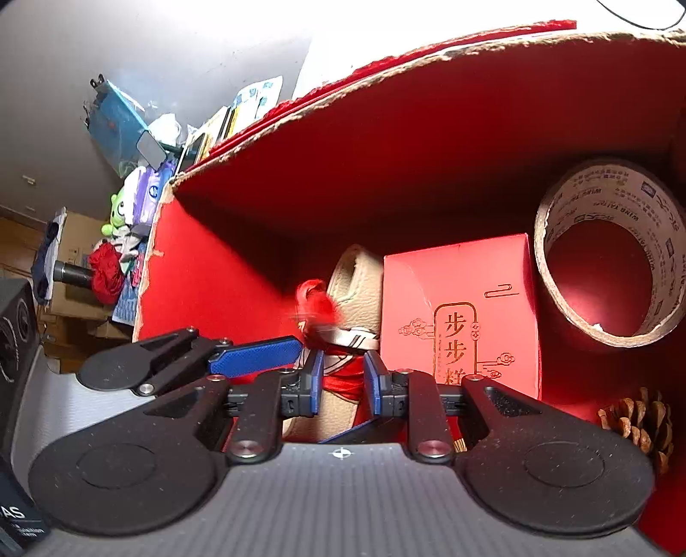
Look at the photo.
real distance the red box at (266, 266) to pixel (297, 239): 33 mm.
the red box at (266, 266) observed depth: 251 mm.
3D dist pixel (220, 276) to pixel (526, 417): 207 mm.
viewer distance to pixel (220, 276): 217 mm.
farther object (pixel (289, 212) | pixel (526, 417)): Pixel (289, 212).
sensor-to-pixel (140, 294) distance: 166 mm.
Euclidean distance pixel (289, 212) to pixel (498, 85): 156 mm.
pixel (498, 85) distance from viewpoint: 84 mm.
